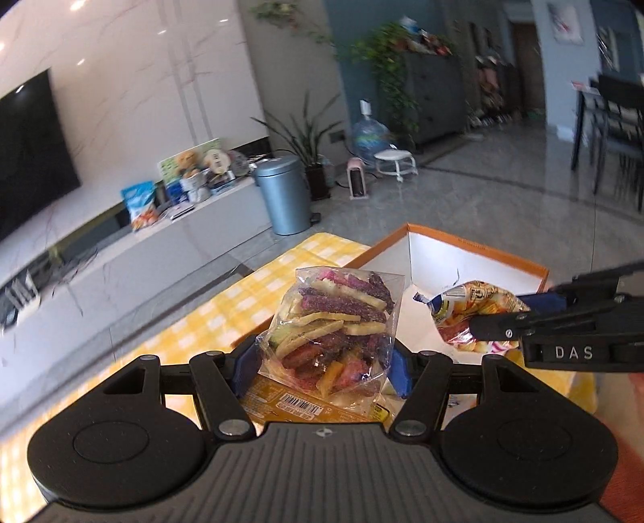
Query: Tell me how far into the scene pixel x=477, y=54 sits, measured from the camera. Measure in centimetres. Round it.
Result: 324 centimetres.
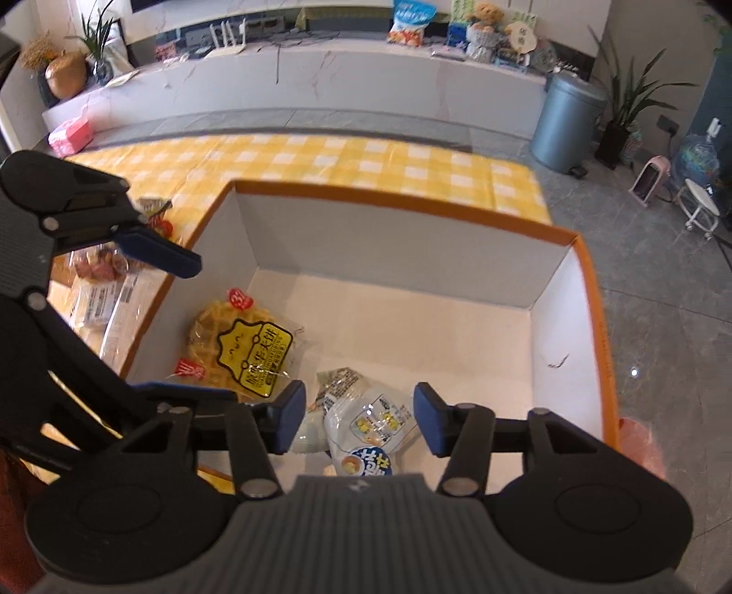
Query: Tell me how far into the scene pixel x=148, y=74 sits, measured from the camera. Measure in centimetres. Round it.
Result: 120 centimetres.
